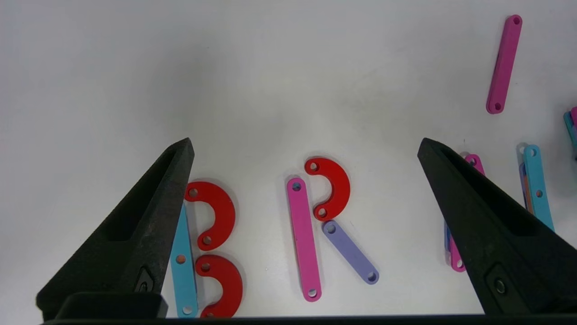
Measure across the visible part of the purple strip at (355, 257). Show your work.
Physical size ≈ 8.9 cm
Edge pixels: (326, 222), (376, 282)
Size in pixels = sqrt((376 - 326)^2 + (282 - 222)^2) = 78 px
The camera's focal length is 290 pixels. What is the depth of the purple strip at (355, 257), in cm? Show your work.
Depth = focal length * physical size / size in pixels = 290 * 8.9 / 78 = 33.1 cm
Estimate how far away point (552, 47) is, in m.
0.372
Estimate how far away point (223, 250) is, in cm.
30.2
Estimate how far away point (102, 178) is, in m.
0.291
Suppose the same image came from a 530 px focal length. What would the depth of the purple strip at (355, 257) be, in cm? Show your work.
Depth = focal length * physical size / size in pixels = 530 * 8.9 / 78 = 60.5 cm
